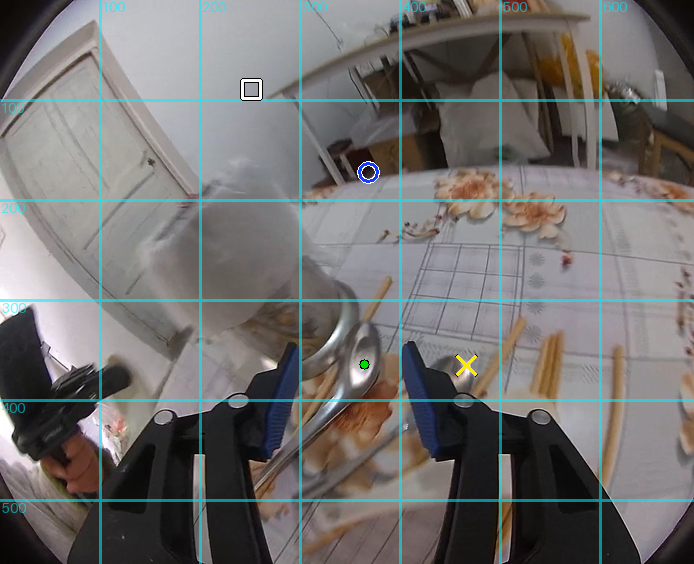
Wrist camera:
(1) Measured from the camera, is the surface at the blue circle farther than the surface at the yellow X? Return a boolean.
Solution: true
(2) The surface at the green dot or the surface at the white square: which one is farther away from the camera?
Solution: the surface at the white square
